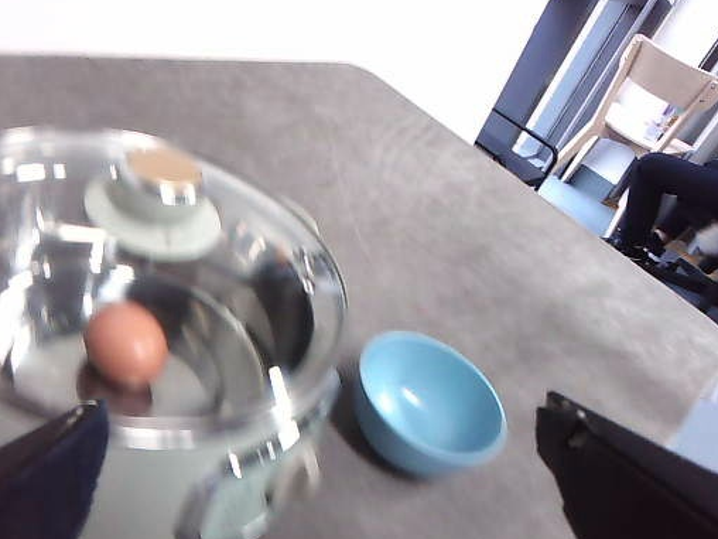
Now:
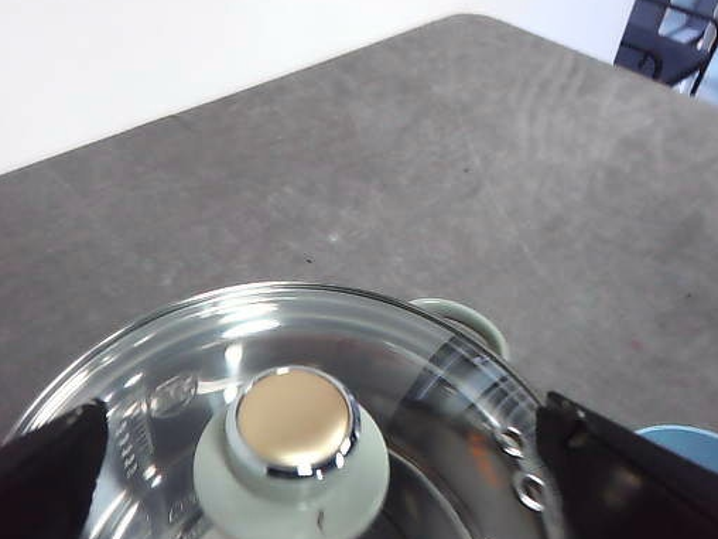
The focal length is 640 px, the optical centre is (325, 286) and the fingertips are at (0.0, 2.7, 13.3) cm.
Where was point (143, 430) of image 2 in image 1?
[47, 190]
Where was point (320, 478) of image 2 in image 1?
[174, 204]
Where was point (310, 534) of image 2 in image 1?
[159, 243]
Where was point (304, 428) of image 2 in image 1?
[171, 174]
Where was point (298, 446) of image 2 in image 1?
[165, 178]
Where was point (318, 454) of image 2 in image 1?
[175, 184]
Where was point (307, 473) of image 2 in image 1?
[165, 200]
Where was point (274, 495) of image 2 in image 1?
[141, 212]
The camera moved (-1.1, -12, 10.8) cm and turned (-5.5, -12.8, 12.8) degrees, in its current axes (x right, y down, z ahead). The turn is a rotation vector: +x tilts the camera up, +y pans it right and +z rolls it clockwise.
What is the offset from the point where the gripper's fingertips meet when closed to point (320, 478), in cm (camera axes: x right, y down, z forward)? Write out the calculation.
Match in image 1: (174, 204)
Lens distortion: small
Without the rotation = (174, 204) rotated by (5.5, 12.8, -12.8) degrees = (297, 164)
Parallax in y = 164 − 478 = -314 px
Pixels from centre = 164 − 286 = -122 px
Depth = (focal length × move down − pixels from centre × move ahead) / parallax = (640 × (-12) − (-122) × 10.8) / (-314) = (-7680 − (-1317.6)) / (-314) = -6362.4 / (-314) = 20.3 cm
Right of the camera = (x − centre x) × depth / focal length = (320 − 325) × 20.3 / 640 = -0.2 cm
Down from the camera = (y − centre y) × depth / focal length = (478 − 286) × 20.3 / 640 = 6.1 cm
From the fingertips = (right, down, depth) − fingertips = (-0.2, 6.1, 20.3) − (0.0, 2.7, 13.3) = (-0.2, 3.4, 7.0) cm
Would the fingertips close on that exact spot? no
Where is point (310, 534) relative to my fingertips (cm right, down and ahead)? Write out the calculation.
Match in image 1: (159, 243)
Lens distortion: small
Without the rotation = (159, 243) rotated by (5.5, 12.8, -12.8) degrees = (292, 205)
Parallax in y = 205 − 534 = -329 px
Pixels from centre = 205 − 286 = -81 px
Depth = (focal length × move down − pixels from centre × move ahead) / parallax = (640 × (-12) − (-81) × 10.8) / (-329) = (-7680 − (-874.8)) / (-329) = -6805.2 / (-329) = 20.7 cm
Right of the camera = (x − centre x) × depth / focal length = (310 − 325) × 20.7 / 640 = -0.5 cm
Down from the camera = (y − centre y) × depth / focal length = (534 − 286) × 20.7 / 640 = 8.0 cm
From the fingertips = (right, down, depth) − fingertips = (-0.5, 8.0, 20.7) − (0.0, 2.7, 13.3) = (-0.5, 5.3, 7.4) cm
Would the fingertips close on that exact spot? no
